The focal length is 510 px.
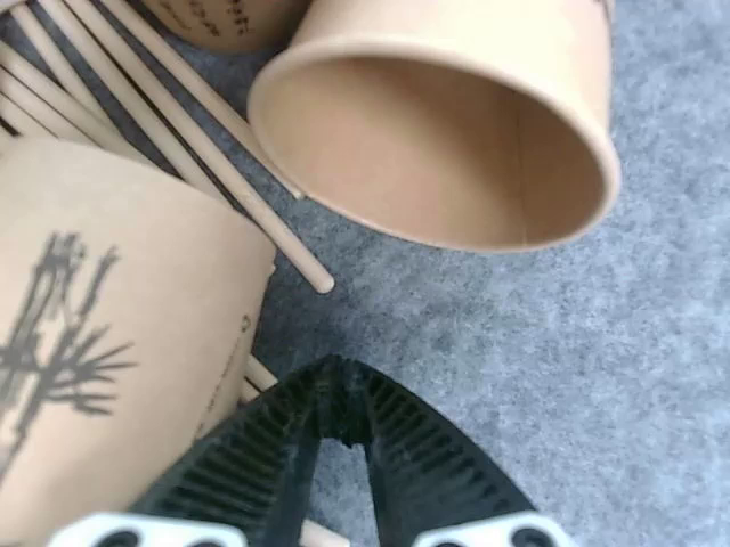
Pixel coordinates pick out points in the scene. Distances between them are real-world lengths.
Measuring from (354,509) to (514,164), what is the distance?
94 millimetres

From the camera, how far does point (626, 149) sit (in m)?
0.142

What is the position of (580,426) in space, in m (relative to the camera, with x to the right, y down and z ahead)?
(0.051, 0.039, 0.131)

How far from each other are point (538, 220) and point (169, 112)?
0.105 metres

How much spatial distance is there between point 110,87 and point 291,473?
0.120m

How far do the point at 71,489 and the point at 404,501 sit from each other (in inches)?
2.05

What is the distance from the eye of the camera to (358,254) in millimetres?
139

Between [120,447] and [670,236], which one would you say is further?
[670,236]

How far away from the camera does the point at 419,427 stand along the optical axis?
10.0 centimetres

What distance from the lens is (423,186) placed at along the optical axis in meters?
0.132

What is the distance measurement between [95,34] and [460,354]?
0.457 ft

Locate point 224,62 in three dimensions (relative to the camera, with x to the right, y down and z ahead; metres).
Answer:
(-0.045, -0.061, 0.149)

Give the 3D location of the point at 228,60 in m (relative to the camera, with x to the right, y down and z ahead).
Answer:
(-0.043, -0.062, 0.149)

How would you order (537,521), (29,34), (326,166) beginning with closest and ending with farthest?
1. (537,521)
2. (326,166)
3. (29,34)

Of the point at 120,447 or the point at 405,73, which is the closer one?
the point at 120,447

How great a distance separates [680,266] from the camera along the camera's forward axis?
0.137 meters

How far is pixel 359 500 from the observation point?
5.05 inches

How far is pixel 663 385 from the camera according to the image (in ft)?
0.434

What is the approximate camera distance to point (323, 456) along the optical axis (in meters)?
0.130

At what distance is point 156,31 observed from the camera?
0.151m

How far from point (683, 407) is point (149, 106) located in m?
0.165

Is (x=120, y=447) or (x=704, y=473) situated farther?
(x=704, y=473)

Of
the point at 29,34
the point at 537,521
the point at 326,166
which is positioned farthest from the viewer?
the point at 29,34
